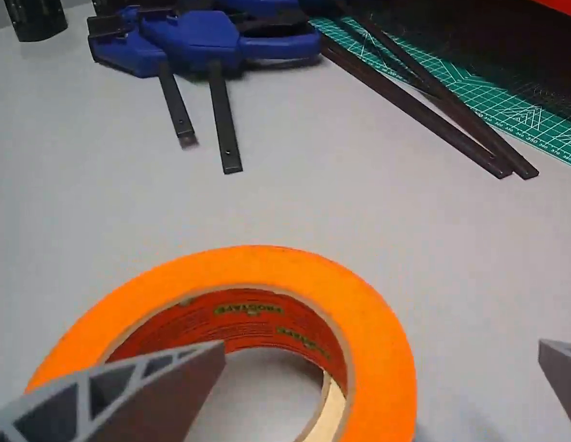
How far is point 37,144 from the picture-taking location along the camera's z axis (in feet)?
1.28

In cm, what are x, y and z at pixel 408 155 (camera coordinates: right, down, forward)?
(8.1, -4.5, 31.2)

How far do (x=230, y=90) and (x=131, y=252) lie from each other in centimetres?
19.8

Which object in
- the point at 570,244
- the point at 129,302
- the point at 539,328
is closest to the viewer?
the point at 129,302

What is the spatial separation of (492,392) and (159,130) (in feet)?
1.00

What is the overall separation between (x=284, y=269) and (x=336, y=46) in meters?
0.34

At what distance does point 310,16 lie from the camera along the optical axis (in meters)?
0.54

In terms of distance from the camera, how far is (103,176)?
1.116ft

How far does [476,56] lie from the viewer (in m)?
0.42

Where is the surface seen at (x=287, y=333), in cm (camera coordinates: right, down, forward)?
(0.0, 4.1, 17.2)

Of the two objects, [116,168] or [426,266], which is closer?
[426,266]

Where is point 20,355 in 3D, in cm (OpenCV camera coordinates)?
(-12.9, 6.4, 23.1)

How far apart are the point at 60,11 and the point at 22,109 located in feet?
0.76

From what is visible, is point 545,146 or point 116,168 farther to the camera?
point 116,168

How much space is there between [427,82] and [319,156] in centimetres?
11.9

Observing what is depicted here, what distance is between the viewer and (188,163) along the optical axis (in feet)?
1.11

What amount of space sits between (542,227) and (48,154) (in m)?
0.35

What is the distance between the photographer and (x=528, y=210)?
0.26 m

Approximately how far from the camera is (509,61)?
0.41 m

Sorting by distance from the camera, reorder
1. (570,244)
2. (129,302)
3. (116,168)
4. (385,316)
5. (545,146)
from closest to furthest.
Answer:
1. (385,316)
2. (129,302)
3. (570,244)
4. (545,146)
5. (116,168)

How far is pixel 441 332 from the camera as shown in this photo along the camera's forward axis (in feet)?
0.67

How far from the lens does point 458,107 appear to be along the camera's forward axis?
0.33 metres

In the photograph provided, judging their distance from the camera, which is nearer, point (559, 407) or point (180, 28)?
point (559, 407)
